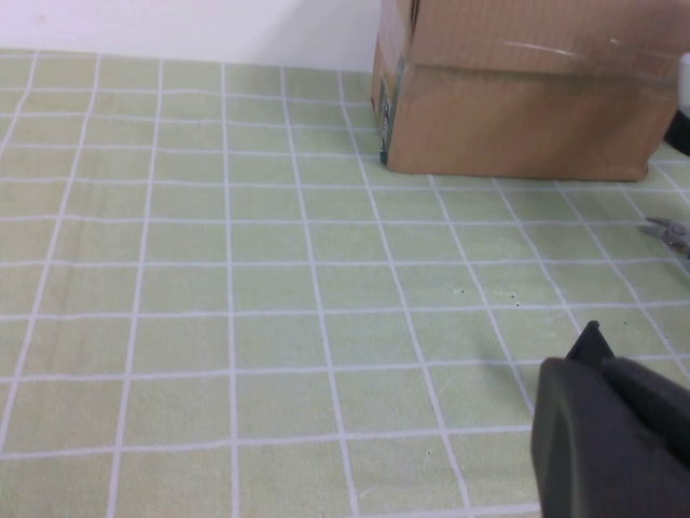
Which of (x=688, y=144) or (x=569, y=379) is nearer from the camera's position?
(x=569, y=379)

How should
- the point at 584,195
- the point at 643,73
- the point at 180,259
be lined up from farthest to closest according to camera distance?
the point at 584,195, the point at 643,73, the point at 180,259

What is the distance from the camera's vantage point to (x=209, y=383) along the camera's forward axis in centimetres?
32.2

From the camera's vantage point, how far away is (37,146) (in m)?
0.456

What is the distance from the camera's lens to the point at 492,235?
1.423 ft

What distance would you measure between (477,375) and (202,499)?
15.1 centimetres

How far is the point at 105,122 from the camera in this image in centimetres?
48.7

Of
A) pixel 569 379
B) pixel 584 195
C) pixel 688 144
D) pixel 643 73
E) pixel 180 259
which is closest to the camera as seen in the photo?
pixel 569 379

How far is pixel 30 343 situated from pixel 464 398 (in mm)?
219

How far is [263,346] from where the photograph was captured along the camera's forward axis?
0.343 metres

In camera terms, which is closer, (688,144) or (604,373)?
(604,373)

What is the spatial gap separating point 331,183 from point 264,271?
0.104 metres

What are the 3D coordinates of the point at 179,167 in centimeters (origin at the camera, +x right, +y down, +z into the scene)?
(-11.2, -7.4, 45.6)

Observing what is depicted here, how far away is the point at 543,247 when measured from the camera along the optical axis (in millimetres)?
430

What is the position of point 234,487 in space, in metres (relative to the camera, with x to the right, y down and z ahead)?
(-0.046, 0.092, 0.284)

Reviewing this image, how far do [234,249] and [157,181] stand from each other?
86 millimetres

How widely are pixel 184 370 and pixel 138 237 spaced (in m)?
0.108

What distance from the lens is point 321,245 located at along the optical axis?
16.14 inches

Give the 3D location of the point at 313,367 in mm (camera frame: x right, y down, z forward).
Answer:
(-14, 48, 336)

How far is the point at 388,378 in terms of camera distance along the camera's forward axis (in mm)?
336

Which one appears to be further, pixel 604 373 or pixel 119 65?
pixel 119 65

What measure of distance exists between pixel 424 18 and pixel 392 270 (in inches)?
5.99

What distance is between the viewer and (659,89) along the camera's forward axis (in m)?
0.440
